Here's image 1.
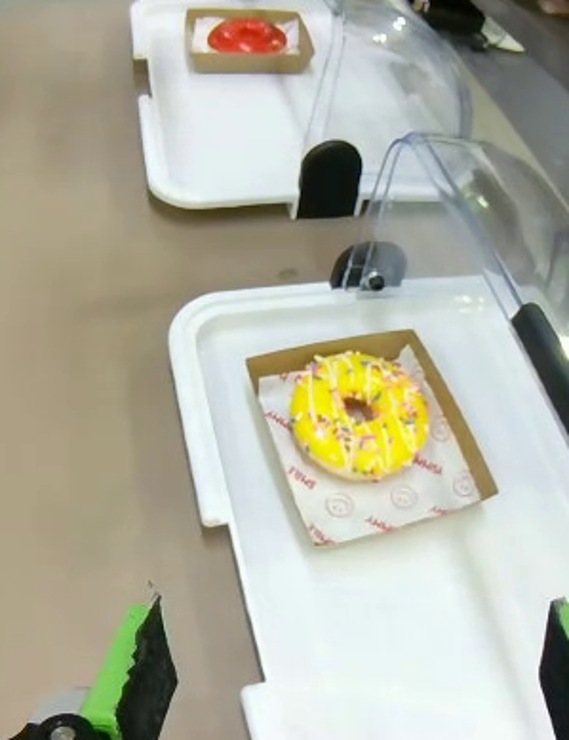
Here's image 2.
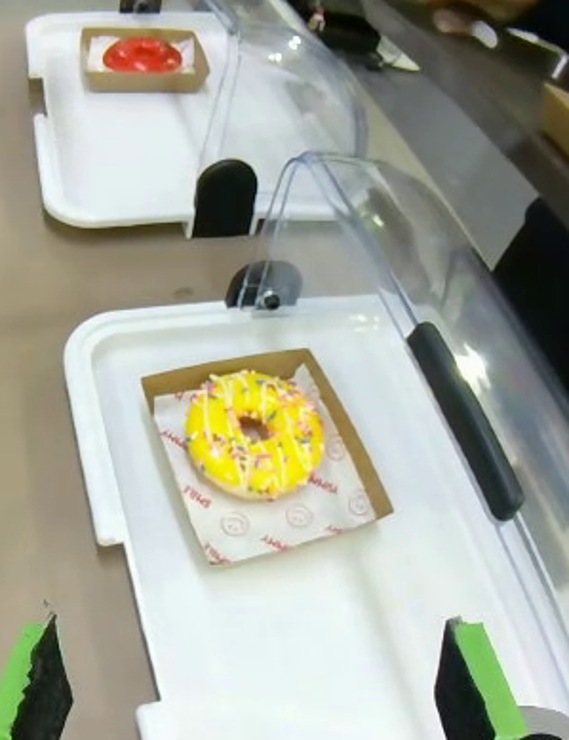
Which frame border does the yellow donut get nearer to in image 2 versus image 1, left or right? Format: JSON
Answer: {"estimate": "left"}
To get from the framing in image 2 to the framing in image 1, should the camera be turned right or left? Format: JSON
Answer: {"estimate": "left"}
